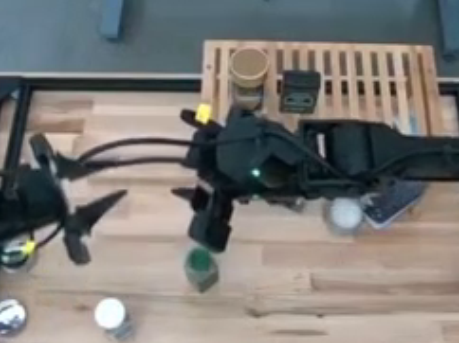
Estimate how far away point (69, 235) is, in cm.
76.1
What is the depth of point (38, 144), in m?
0.79
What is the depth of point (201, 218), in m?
0.69
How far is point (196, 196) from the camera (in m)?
0.71
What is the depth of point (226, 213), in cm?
73.0
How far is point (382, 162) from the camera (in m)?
0.61
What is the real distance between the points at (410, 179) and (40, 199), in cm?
42.9
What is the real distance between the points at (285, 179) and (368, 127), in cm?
10.2
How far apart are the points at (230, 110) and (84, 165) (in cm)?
21.6
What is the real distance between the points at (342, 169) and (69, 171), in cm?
38.2
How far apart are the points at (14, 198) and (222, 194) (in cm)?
27.3
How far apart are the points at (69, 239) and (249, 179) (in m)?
0.25
